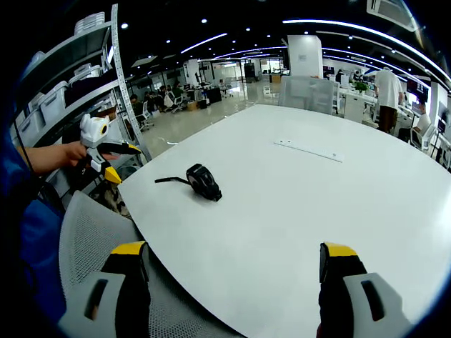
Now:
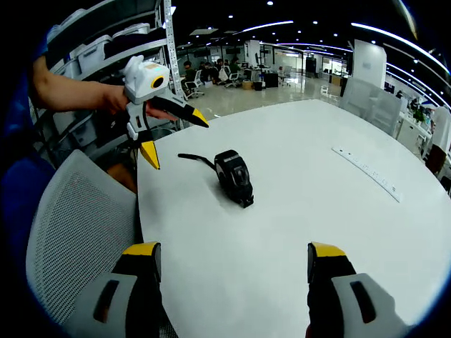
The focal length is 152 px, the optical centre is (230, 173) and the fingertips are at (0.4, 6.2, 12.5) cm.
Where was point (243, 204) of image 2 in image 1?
[215, 198]
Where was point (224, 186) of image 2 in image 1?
[198, 191]
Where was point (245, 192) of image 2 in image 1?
[214, 190]
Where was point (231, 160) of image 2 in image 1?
[198, 170]
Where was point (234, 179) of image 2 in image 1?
[203, 181]
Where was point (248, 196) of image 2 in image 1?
[217, 192]
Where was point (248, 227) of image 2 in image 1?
[223, 213]
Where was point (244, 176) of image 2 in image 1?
[210, 178]
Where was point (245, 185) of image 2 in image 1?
[212, 185]
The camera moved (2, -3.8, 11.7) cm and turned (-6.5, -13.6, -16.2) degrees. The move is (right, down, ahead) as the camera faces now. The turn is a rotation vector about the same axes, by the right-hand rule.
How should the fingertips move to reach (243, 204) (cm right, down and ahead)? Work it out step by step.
Match in image 1: (215, 198)
Lens distortion: small
With the camera's turn undone = (215, 198) rotated by (6.5, 13.6, 16.2) degrees = (247, 181)
Shift in y = 181 - 204 = -23 px
Pixels from centre = 181 - 173 = 8 px
Depth = (focal length * move down - pixels from centre * move ahead) / shift = (152 * (-3.8) - 8 * 11.7) / (-23) = (-577.6 - 93.6) / (-23) = -671.2 / (-23) = 29.2 cm
Right of the camera = (x - centre x) * depth / focal length = (243 - 230) * 29.2 / 152 = 2.5 cm
Down from the camera = (y - centre y) * depth / focal length = (204 - 173) * 29.2 / 152 = 6.0 cm
Offset = (right, down, depth) - fingertips = (2.5, 6.0, 29.2) - (0.4, 6.2, 12.5) = (2.1, -0.2, 16.7) cm
Between the fingers? no
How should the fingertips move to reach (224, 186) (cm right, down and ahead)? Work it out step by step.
Match in image 1: (198, 191)
Lens distortion: too large to triangulate
Depth ~ 30.6 cm
Right of the camera = (x - centre x) * depth / focal length = (224 - 230) * 30.6 / 152 = -1.2 cm
Down from the camera = (y - centre y) * depth / focal length = (186 - 173) * 30.6 / 152 = 2.6 cm
Offset = (right, down, depth) - fingertips = (-1.2, 2.6, 30.6) - (0.4, 6.2, 12.5) = (-1.6, -3.6, 18.1) cm
Between the fingers? no
